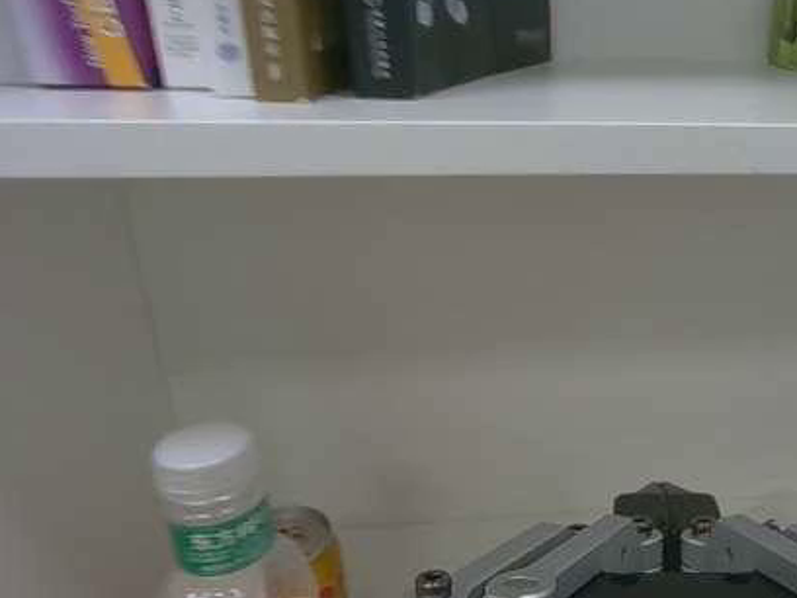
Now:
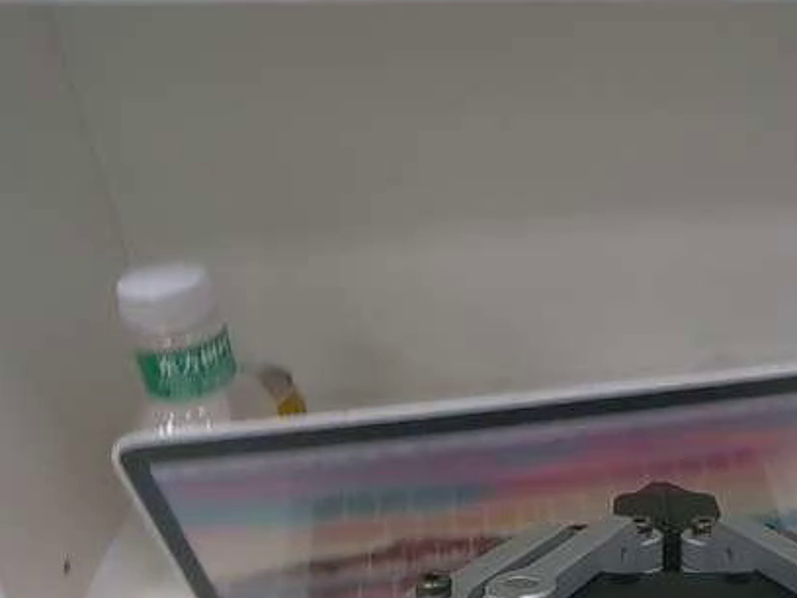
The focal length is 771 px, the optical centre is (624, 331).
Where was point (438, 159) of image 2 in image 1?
[493, 288]
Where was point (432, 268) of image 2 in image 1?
[480, 398]
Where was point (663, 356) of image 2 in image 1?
[717, 492]
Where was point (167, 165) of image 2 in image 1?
[214, 290]
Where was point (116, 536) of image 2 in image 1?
out of view
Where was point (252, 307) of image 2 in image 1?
[291, 435]
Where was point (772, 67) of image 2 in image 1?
out of view
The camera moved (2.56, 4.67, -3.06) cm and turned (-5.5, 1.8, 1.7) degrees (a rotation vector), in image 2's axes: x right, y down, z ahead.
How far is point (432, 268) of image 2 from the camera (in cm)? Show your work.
Match in image 1: (480, 398)
Lens distortion: small
With the camera's turn undone = (480, 398) rotated by (5.5, -1.8, -1.7) degrees = (456, 329)
Parallax in y = 329 − 268 = 61 px
Pixels from centre = 329 − 331 = -2 px
Depth = (focal length × move down − pixels from centre × move ahead) ÷ parallax = (771 × 4.67 − (-2) × (-3.06)) ÷ 61 = (3600.57 − 6.12) ÷ 61 = 3594.45 ÷ 61 = 58.9 cm
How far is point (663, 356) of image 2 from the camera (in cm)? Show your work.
Match in image 1: (717, 492)
Lens distortion: small
With the camera's turn undone = (717, 492) rotated by (5.5, -1.8, -1.7) degrees = (695, 413)
Parallax in y = 413 − 356 = 57 px
Pixels from centre = 413 − 331 = 82 px
Depth = (focal length × move down − pixels from centre × move ahead) ÷ parallax = (771 × 4.67 − 82 × (-3.06)) ÷ 57 = (3600.57 − (-250.92)) ÷ 57 = 3851.49 ÷ 57 = 67.6 cm
